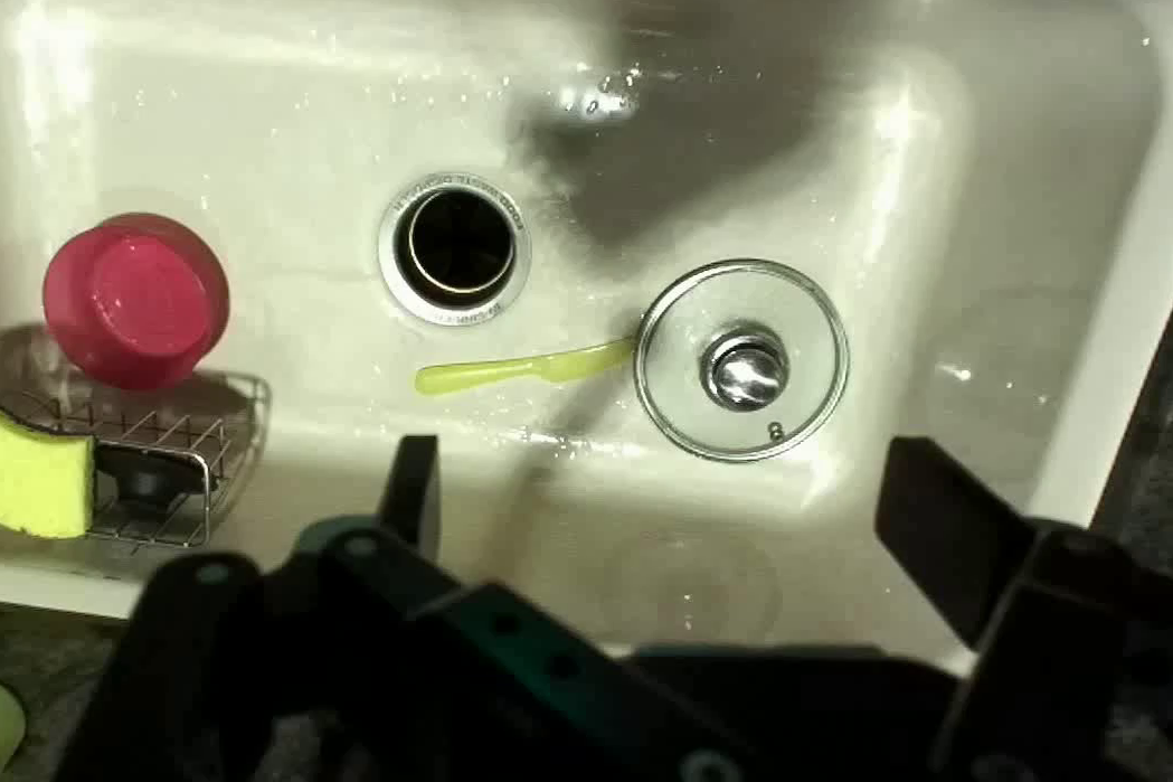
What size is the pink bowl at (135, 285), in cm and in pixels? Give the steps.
Physical span ≈ 12.2 cm
Opposite edges: (66, 243), (203, 355)
Span in the image = sqrt((203 - 66)^2 + (355 - 243)^2) = 177 px
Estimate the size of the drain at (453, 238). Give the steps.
Physical span ≈ 11.0 cm
Opposite edges: (453, 173), (453, 324)
Span in the image = 324 - 173 = 151 px
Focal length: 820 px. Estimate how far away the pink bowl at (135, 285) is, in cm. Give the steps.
Depth = focal length * physical span / span in the image = 820 * 12.2 / 177 = 56.5 cm
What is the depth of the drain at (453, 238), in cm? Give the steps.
Depth = focal length * physical span / span in the image = 820 * 11.0 / 151 = 59.7 cm
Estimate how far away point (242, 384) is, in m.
0.65
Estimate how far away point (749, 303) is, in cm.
58.3
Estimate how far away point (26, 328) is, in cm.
60.5
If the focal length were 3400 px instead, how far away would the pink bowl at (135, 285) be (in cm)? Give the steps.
Depth = focal length * physical span / span in the image = 3400 * 12.2 / 177 = 234.4 cm
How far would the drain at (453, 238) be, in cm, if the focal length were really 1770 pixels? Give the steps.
Depth = focal length * physical span / span in the image = 1770 * 11.0 / 151 = 128.9 cm
